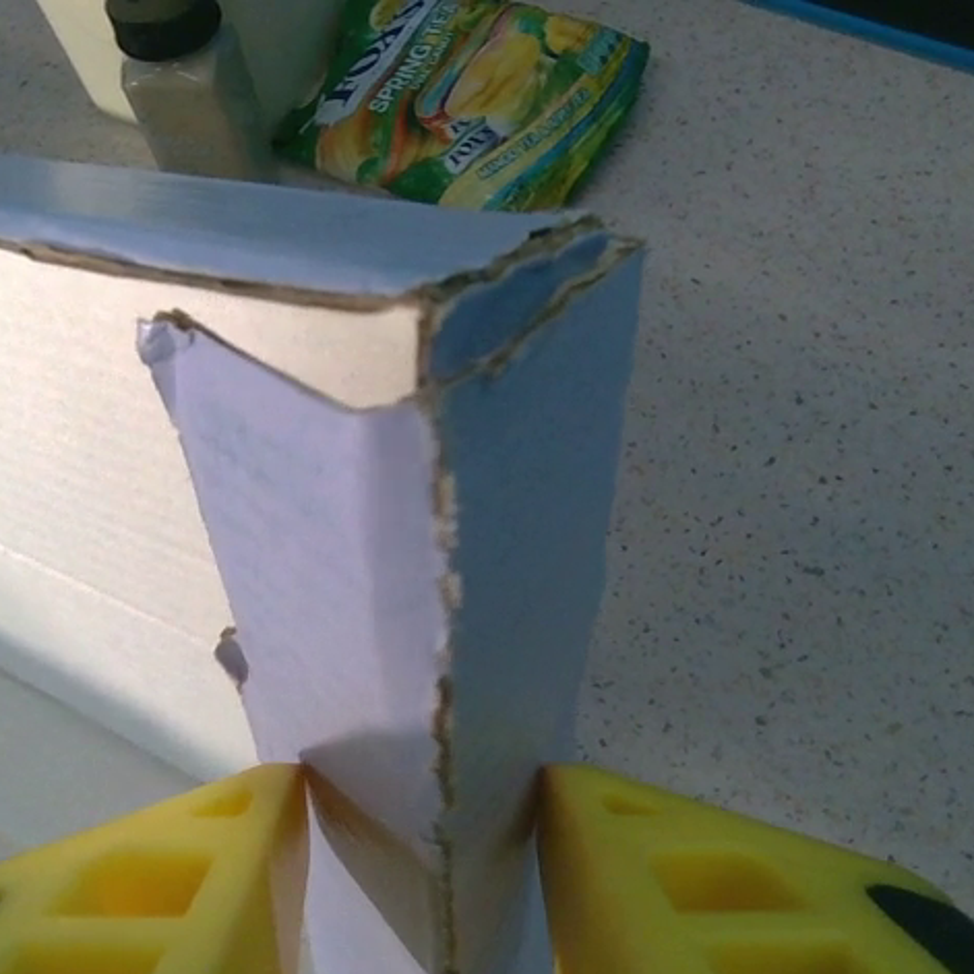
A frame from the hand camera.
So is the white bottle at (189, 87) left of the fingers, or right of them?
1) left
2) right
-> 1
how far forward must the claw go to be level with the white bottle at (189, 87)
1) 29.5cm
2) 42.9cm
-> 1
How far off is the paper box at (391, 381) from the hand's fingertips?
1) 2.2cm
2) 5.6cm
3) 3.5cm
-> 2
